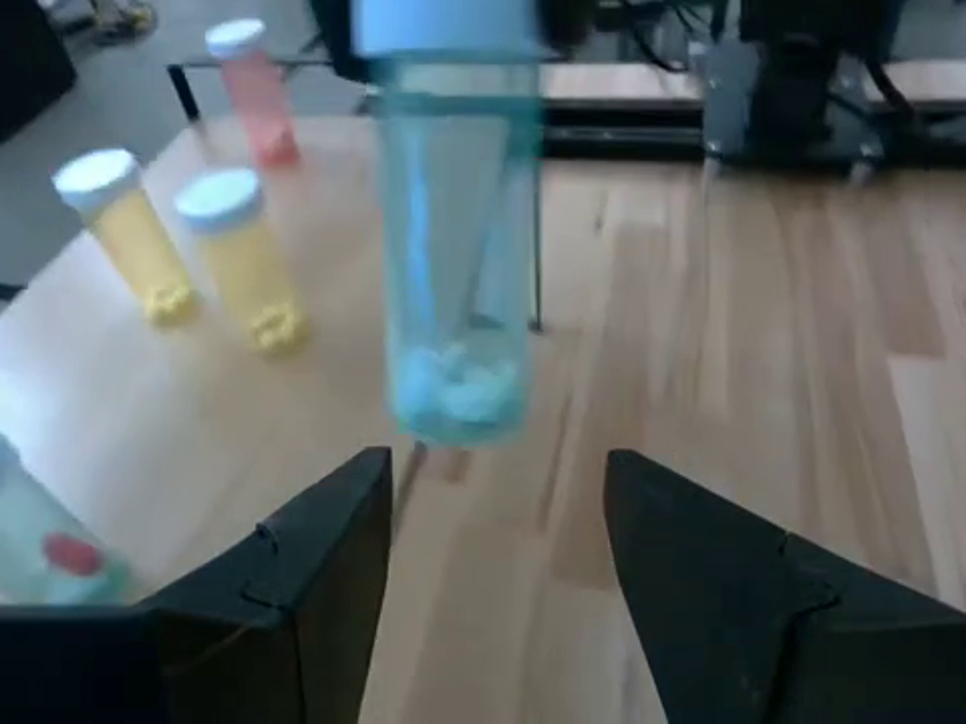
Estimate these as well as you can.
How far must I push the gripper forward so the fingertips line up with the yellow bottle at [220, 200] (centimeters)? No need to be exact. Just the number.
10
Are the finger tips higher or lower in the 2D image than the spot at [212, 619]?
higher
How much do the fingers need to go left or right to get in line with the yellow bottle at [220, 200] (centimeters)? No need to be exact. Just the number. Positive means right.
-8
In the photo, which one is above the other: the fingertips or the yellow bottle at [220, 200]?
the yellow bottle at [220, 200]
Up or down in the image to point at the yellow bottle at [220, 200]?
up
